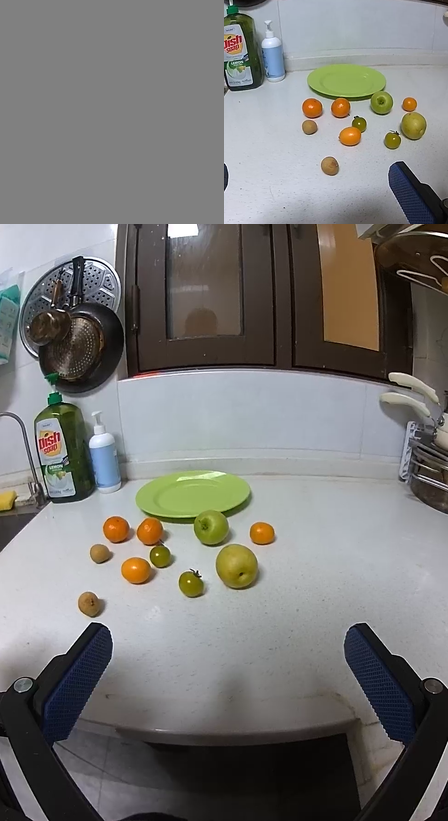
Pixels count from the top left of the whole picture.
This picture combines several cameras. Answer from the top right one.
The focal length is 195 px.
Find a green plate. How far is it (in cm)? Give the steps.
Position in the image: (346, 82)
Edge pixels: (307, 78), (385, 85)
Apparent size = sqrt((385 - 307)^2 + (85 - 78)^2) = 78 px
Physical size: about 21.8 cm
Distance = focal length * physical size / apparent size = 195 * 21.8 / 78 = 54.5 cm
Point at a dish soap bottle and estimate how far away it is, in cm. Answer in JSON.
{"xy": [238, 54], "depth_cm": 49.6}
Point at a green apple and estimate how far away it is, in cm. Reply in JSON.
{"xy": [381, 102], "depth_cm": 39.0}
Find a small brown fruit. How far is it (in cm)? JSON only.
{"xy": [309, 126], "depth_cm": 36.0}
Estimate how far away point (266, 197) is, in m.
0.25
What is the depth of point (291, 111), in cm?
44.3
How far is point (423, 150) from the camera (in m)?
0.30
